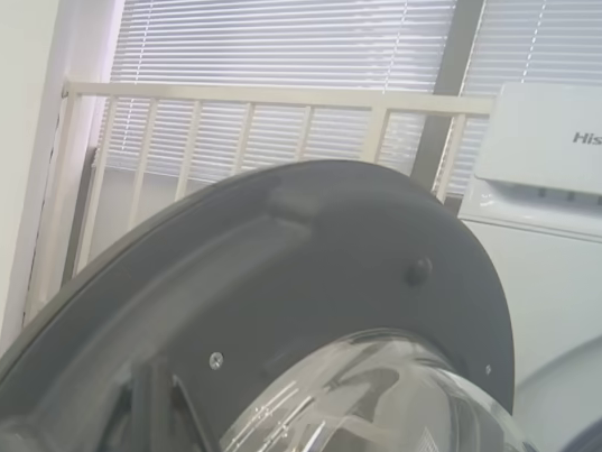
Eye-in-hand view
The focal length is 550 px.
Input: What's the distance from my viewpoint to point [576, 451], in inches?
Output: 20.2 in
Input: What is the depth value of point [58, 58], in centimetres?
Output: 150.8 cm
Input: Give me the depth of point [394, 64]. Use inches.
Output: 74.7 in
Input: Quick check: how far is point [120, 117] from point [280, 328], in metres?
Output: 1.756 m
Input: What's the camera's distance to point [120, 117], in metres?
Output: 1.828 m
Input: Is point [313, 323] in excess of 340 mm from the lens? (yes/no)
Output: no
